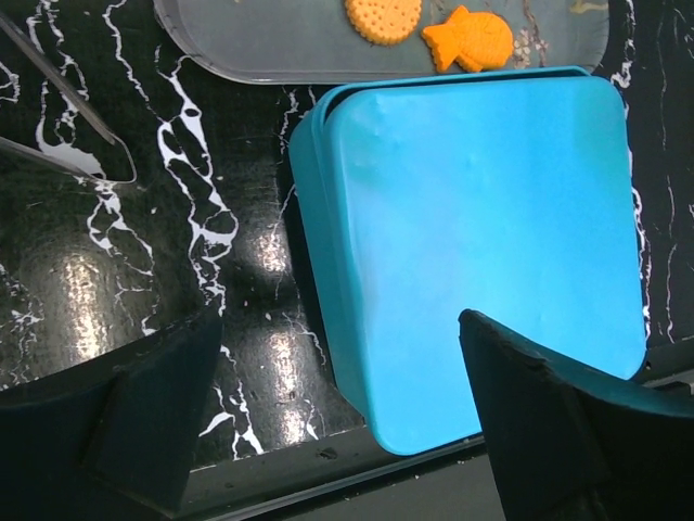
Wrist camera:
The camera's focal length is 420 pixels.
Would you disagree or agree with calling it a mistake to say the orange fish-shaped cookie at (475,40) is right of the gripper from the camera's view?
disagree

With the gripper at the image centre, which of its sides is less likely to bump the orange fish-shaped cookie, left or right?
left

